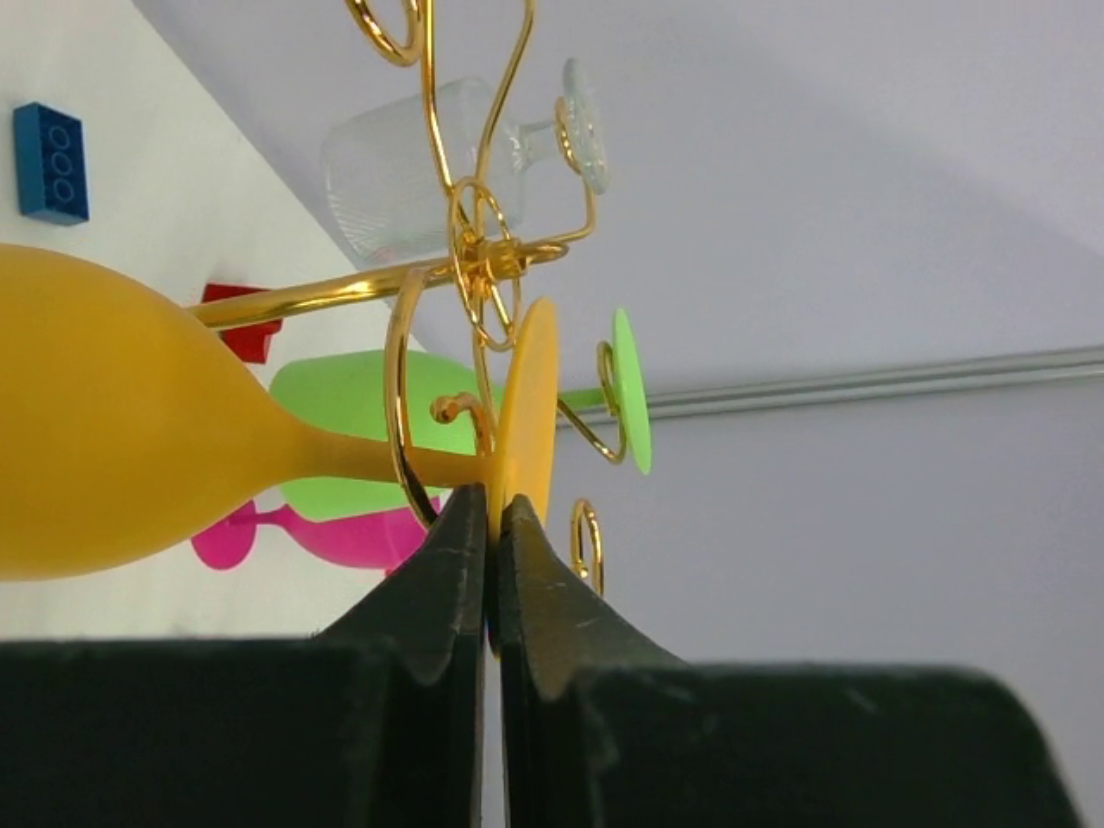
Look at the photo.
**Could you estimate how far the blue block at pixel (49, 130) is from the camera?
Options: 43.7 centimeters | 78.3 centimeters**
43.7 centimeters

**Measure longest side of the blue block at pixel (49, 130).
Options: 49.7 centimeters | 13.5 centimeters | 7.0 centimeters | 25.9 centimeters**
7.0 centimeters

